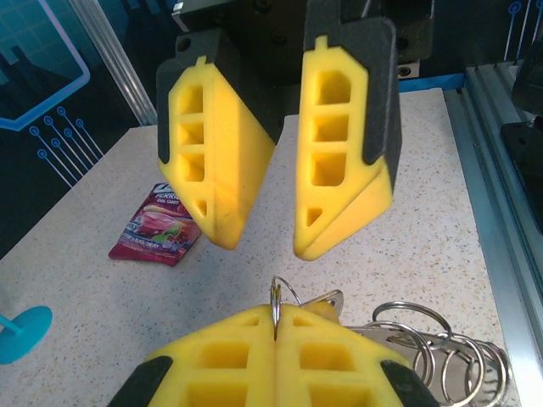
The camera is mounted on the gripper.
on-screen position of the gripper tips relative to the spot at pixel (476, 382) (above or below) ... Above.
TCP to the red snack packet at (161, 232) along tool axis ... 31 centimetres.
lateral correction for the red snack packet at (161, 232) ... Left.
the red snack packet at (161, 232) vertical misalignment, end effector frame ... Down by 17 centimetres.
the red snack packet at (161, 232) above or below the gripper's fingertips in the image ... Above.
